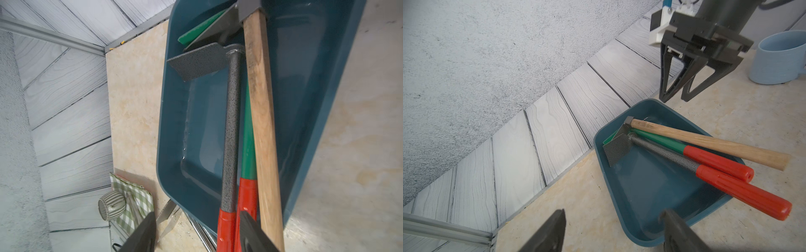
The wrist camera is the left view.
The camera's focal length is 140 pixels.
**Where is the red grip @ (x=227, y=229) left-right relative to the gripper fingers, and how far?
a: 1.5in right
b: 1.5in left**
a

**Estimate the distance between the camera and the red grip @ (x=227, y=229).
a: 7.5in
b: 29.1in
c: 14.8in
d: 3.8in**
a

